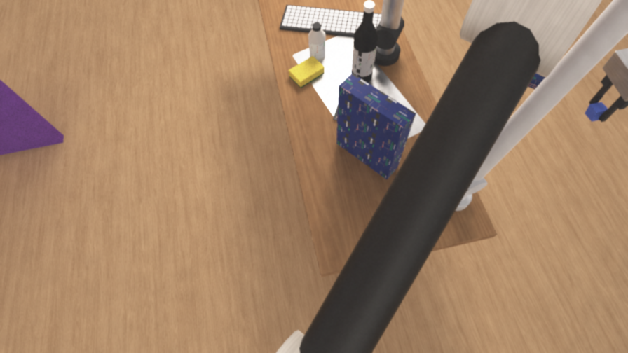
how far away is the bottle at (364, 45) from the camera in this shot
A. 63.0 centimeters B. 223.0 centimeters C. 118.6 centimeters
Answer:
C
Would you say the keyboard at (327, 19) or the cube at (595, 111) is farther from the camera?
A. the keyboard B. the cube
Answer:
A
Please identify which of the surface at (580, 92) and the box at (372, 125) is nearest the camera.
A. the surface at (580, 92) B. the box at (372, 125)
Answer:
B
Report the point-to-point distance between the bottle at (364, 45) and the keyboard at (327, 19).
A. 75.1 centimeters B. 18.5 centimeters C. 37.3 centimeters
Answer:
C
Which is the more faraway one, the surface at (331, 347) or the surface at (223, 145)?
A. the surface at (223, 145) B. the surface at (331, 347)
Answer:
A
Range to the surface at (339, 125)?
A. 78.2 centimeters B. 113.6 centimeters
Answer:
B
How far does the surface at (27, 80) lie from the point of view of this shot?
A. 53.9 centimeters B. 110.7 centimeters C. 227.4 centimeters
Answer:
C
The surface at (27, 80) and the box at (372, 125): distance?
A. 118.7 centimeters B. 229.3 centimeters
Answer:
B
